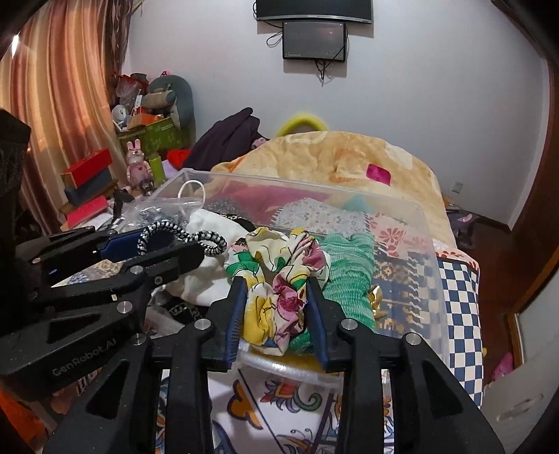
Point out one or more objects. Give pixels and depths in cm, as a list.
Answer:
- bin (429, 244): 12.9 cm
- white cloth (201, 282): 13.9 cm
- floral scrunchie (279, 279): 11.5 cm

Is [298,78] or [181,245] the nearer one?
[181,245]

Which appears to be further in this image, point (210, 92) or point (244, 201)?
point (210, 92)

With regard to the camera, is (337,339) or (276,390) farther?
(276,390)

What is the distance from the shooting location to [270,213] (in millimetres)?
232

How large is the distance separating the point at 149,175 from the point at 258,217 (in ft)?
3.15

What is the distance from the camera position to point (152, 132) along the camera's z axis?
121.5 centimetres

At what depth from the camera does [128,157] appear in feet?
2.76

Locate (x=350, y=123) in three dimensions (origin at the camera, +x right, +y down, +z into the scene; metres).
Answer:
(0.523, -0.731, 1.256)

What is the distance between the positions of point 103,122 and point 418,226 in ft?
6.34

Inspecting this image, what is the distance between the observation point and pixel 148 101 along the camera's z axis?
129.0 centimetres

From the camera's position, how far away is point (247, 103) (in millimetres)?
1365

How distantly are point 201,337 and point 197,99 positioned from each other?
1828mm

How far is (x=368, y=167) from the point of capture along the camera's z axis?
24.32 inches

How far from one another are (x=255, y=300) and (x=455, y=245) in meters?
0.58

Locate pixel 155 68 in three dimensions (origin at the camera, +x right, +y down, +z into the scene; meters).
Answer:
(-1.020, -1.420, 1.258)

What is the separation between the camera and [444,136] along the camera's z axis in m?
1.04

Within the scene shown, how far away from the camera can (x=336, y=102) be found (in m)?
1.19
